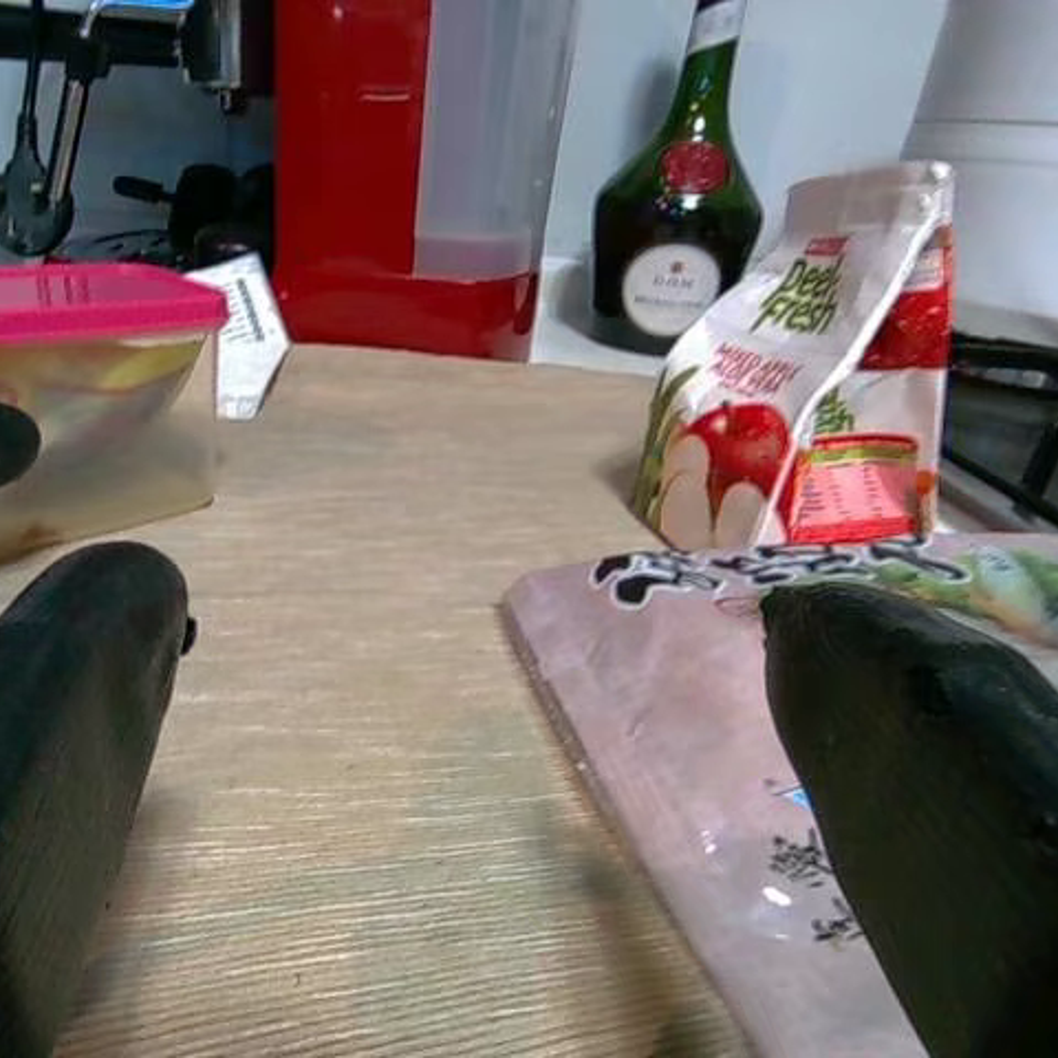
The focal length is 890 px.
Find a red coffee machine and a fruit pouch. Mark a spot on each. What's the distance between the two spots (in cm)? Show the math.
Red coffee machine: at (417, 104), depth ≈ 40.5 cm
Fruit pouch: at (799, 397), depth ≈ 25.0 cm
Offset in the image plane ≈ 18.8 cm
Depth offset = 40.5 - 25.0 = 15.5 cm
Total distance = sqrt(offset in the image plane^2 + depth offset^2) = sqrt(18.8^2 + 15.5^2) = 24.4 cm
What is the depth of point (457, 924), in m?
0.144
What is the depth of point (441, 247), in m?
0.432
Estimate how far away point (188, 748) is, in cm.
17.9
